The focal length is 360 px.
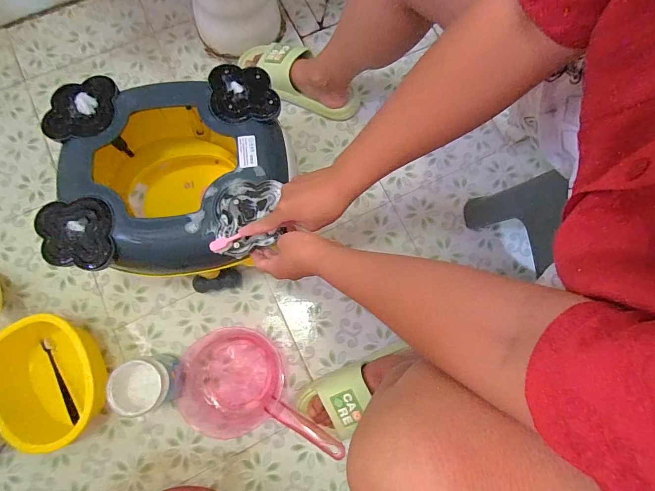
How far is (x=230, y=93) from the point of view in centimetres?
54.5

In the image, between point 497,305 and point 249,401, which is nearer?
point 497,305

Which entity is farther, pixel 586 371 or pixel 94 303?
pixel 94 303

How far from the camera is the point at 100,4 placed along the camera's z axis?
884mm

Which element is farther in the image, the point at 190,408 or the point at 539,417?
the point at 190,408

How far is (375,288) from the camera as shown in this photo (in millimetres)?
309

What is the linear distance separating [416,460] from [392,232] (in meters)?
0.557

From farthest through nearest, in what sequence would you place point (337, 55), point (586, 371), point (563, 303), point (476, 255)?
point (476, 255), point (337, 55), point (563, 303), point (586, 371)

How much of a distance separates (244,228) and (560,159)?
1.327 ft

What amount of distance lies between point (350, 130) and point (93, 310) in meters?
0.644

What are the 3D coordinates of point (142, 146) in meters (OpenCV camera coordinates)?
(-0.358, -0.192, 0.693)

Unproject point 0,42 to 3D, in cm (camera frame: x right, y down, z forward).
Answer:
(-78.6, -48.6, 86.0)

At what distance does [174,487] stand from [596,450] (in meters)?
0.694

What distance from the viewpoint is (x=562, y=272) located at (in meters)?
0.257

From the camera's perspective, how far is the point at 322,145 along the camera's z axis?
0.784 m

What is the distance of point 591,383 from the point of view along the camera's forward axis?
0.164 meters

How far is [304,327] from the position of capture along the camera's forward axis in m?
0.693

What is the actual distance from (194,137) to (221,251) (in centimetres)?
32.8

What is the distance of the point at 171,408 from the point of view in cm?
66.0

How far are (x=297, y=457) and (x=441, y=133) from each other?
59.9cm

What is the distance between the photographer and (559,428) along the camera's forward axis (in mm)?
176

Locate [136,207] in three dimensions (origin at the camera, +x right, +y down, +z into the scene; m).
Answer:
(-0.395, -0.079, 0.741)

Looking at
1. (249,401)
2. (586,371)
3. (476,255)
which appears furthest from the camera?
(476,255)
